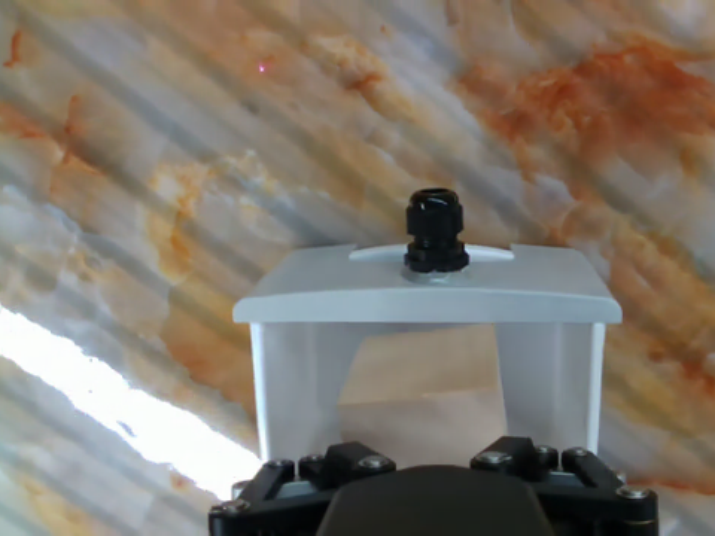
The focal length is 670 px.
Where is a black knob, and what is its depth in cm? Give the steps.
Location: (437, 253)
Edges: (437, 189), (437, 271)
Span in the image = 271 − 189 = 82 px
Actual span ≈ 3.6 cm
Depth = focal length × actual span / span in the image = 670 × 3.6 / 82 = 29.4 cm
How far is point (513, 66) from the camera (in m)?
0.346
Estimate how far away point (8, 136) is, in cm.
36.9
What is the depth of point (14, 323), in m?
0.404
